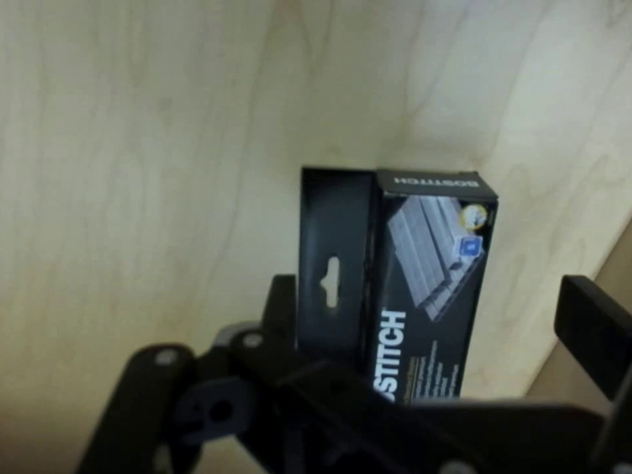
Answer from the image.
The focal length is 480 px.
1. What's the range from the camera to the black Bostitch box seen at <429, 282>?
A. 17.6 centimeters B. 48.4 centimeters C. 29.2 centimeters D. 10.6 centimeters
A. 17.6 centimeters
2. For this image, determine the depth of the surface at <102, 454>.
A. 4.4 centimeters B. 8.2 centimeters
B. 8.2 centimeters
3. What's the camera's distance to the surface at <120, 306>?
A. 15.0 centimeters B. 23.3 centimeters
B. 23.3 centimeters
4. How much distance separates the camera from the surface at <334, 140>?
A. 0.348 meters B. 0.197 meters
B. 0.197 meters
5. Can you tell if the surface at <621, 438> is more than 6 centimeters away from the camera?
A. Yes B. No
A. Yes
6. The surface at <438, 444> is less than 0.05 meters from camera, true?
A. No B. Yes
A. No
